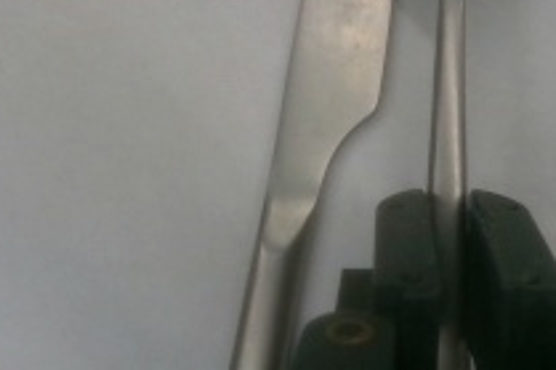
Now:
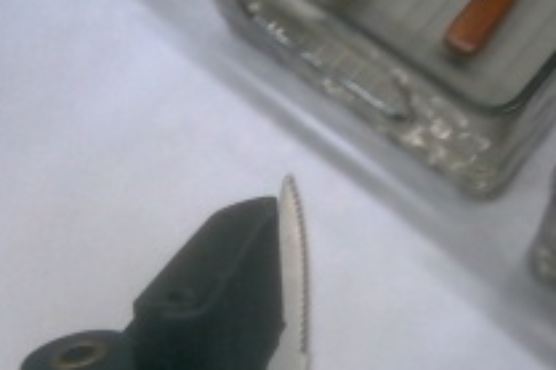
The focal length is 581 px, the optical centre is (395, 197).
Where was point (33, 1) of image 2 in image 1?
out of view
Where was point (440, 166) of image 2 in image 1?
out of view
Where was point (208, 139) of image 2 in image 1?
out of view
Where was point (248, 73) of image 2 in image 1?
out of view
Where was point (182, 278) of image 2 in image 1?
on the gripper
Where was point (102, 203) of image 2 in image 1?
out of view
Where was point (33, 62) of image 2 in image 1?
out of view
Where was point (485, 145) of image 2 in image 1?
out of view
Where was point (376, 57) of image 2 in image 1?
out of view
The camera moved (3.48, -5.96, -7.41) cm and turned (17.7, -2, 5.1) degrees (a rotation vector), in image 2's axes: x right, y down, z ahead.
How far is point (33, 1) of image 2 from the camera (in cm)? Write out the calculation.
Match in image 1: out of view, so can't triangulate
Depth by eye: about 28.4 cm
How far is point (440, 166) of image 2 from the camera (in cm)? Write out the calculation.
Match in image 1: out of view, so can't triangulate
Depth by eye: about 21.6 cm
